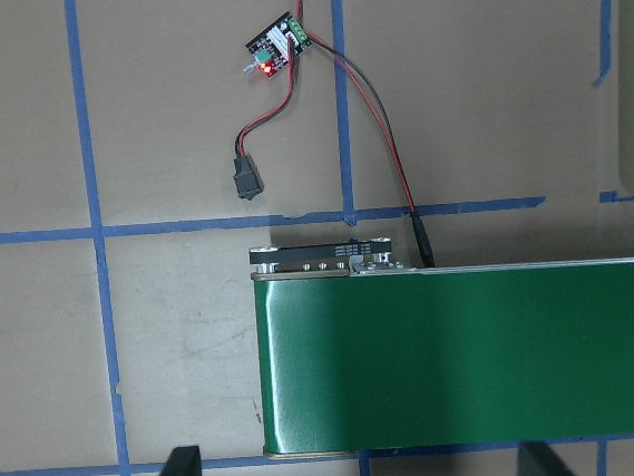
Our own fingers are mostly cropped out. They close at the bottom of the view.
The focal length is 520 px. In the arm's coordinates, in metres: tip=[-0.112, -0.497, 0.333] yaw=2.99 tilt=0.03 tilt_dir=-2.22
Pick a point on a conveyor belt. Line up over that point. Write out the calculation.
Conveyor belt: at (458, 357)
Spot straight below the gripper: (327, 312)
Gap right in the image ≈ 0.108 m
Gap up in the image ≈ -0.040 m
Image right, in the arm's axes = (cos(yaw), sin(yaw)) = (cos(2.99), sin(2.99)) = (-0.989, 0.151)
Image up, in the arm's axes = (-sin(yaw), cos(yaw)) = (-0.151, -0.989)
Move = gap right × image right + gap up × image up = 0.108 × (-0.989, 0.151) + (-0.040) × (-0.151, -0.989) = (-0.101, 0.056) m
Target = tip + move = (-0.112, -0.497) + (-0.101, 0.056) = (-0.213, -0.441) m
Length of the move = √((-0.101)² + 0.056²) = 0.115 m
Lined up before the move (within 0.02 m)? 0.115 ≥ 0.02, so no
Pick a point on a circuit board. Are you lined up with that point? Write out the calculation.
Circuit board: at (279, 48)
Spot straight below the gripper: (327, 312)
Gap right in the image ≈ -0.036 m
Gap up in the image ≈ 0.232 m
Image right, in the arm's axes = (cos(yaw), sin(yaw)) = (cos(2.99), sin(2.99)) = (-0.989, 0.151)
Image up, in the arm's axes = (-sin(yaw), cos(yaw)) = (-0.151, -0.989)
Move = gap right × image right + gap up × image up = -0.036 × (-0.989, 0.151) + 0.232 × (-0.151, -0.989) = (0.001, -0.235) m
Target = tip + move = (-0.112, -0.497) + (0.001, -0.235) = (-0.111, -0.732) m
Length of the move = √(0.001² + (-0.235)²) = 0.235 m
Lined up (within 0.02 m)? 0.235 ≥ 0.02, so no
